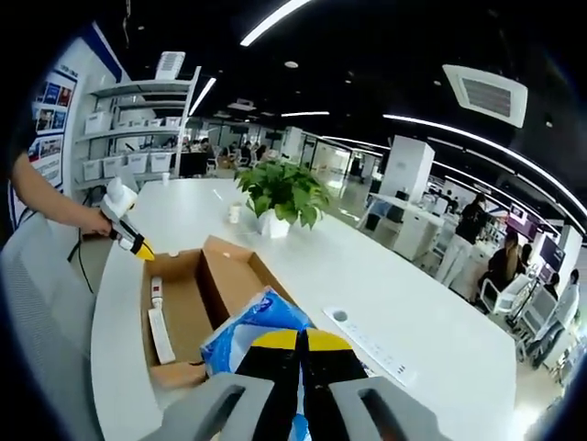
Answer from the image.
Estimate depth: the spot at (173,111). Answer in cm. A rough figure will do. Format: JSON -> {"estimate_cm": 261}
depth check: the spot at (171,176) vs the spot at (448,309), which is farther
Format: JSON -> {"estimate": "spot at (171,176)"}
What's the z-distance of the spot at (300,186) from the camera? Answer in cm. A rough figure will do. Format: JSON -> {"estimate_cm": 68}
Camera-to-spot at (365,310) range? Answer in cm. A rough figure will do. Format: JSON -> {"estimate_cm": 50}
Determine whether the spot at (248,149) or the spot at (376,268) is closer to the camera. Format: JSON -> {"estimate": "spot at (376,268)"}
